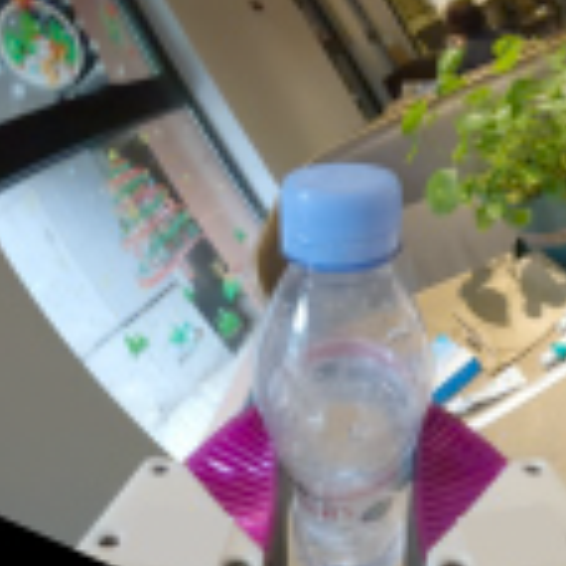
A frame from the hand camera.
[request] How far is the potted green plant at (528, 146) from me, looking through this camera? Measure in centimetres. Round it.
[reply] 39 centimeters.
[request] How far is point (240, 52) from me, looking through this camera? Measure in centimetres. Round it.
[reply] 199 centimeters.
[request] How far is point (166, 265) from me, looking through this camera? Measure in centimetres. Round it.
[reply] 134 centimeters.
[request] How far is point (7, 116) from me, looking through this camera? Measure in centimetres. Round it.
[reply] 93 centimeters.
[request] How far is point (350, 235) from me, looking through this camera? Measure in centimetres. Round it.
[reply] 9 centimeters.
